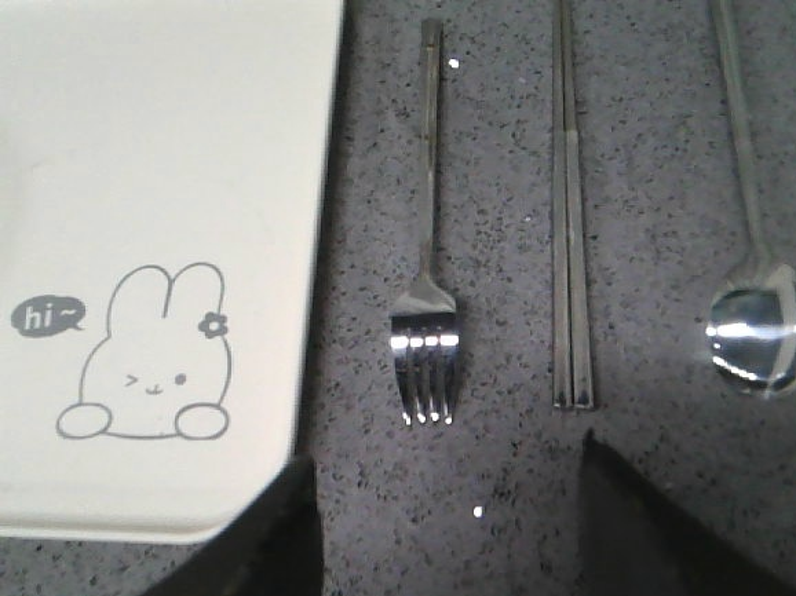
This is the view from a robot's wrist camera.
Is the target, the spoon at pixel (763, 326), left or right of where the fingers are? right
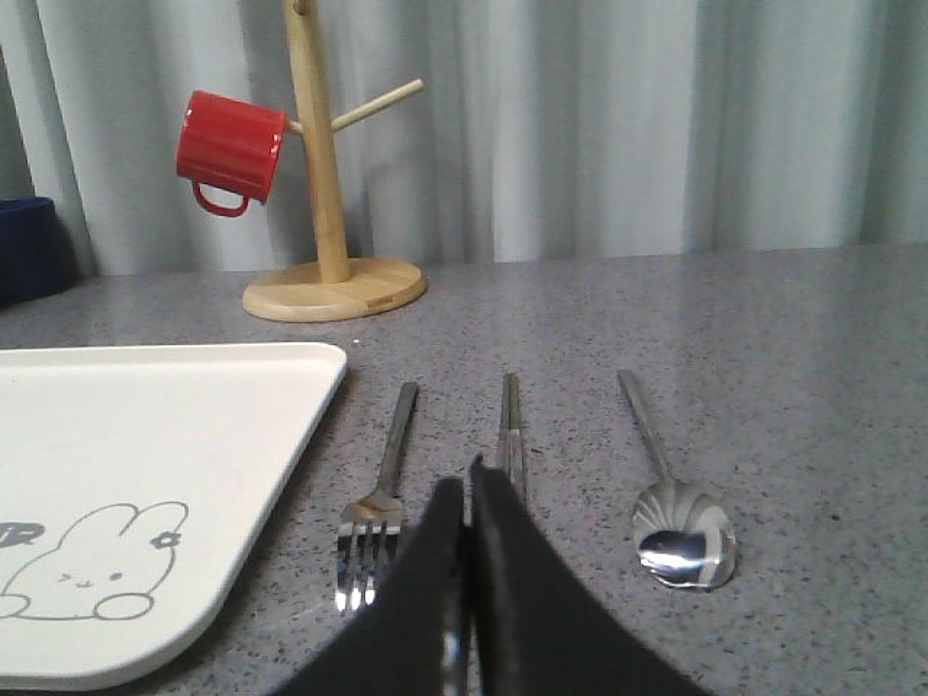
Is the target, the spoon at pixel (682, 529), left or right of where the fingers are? right
